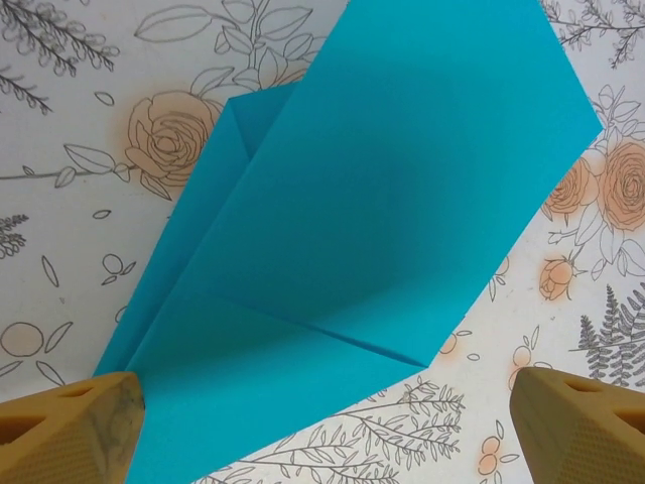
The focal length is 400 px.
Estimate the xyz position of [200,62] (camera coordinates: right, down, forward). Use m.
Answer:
(-0.033, -0.050, 0.109)

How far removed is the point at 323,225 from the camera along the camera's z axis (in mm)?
100

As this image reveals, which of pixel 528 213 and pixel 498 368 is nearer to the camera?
pixel 528 213

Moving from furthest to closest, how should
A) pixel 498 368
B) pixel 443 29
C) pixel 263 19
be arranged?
pixel 498 368 > pixel 263 19 > pixel 443 29

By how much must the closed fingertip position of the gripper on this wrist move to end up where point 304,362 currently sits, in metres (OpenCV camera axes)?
(-0.006, 0.000, 0.020)

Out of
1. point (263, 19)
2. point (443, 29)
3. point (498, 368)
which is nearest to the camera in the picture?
point (443, 29)

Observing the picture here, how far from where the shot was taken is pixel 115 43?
4.01 inches

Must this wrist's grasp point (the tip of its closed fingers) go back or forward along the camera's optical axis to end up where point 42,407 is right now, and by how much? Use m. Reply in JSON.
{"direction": "back", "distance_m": 0.020}

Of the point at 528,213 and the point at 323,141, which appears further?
the point at 528,213

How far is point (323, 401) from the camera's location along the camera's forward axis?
123 mm

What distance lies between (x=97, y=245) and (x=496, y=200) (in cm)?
11.4

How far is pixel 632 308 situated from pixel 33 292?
0.235 metres

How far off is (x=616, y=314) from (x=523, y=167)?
0.364ft

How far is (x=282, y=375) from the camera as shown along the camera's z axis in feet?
0.371

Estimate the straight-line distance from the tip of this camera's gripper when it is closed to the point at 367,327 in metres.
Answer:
0.029

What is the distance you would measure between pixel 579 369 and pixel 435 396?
77 millimetres

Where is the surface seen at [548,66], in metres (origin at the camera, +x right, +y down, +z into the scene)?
(0.063, -0.048, 0.107)

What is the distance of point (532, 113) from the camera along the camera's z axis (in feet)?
0.367

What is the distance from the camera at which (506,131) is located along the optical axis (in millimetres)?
110

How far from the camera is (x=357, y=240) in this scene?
0.105 m

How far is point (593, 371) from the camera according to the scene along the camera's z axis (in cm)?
17.8

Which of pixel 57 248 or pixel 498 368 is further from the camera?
pixel 498 368

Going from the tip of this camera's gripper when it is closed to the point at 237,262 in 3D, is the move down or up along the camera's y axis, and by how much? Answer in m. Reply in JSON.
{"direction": "up", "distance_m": 0.030}

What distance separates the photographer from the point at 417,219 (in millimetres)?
110

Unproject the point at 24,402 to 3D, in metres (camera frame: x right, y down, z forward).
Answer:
(-0.057, 0.031, 0.076)

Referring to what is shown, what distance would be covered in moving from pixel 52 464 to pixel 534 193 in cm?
13.8

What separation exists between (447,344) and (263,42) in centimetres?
12.0
